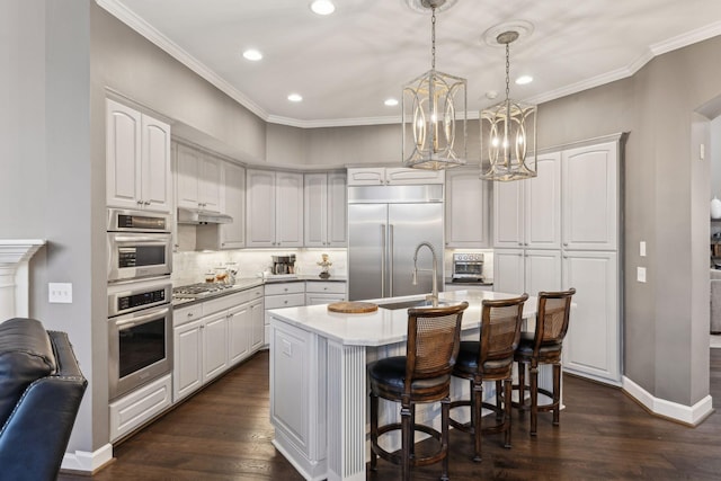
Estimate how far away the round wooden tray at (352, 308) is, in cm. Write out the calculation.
Edge pixels: (327, 307), (378, 307)
Actual span ≈ 35.4 cm
Span in the image = 378 - 327 = 51 px
Focal length ≈ 410 px
Depth = focal length × actual span / span in the image = 410 × 35.4 / 51 = 284.6 cm
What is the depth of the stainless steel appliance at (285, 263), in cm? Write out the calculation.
Edge pixels: (272, 262), (295, 262)
Actual span ≈ 33.9 cm
Span in the image = 295 - 272 = 23 px
Depth = focal length × actual span / span in the image = 410 × 33.9 / 23 = 604.3 cm
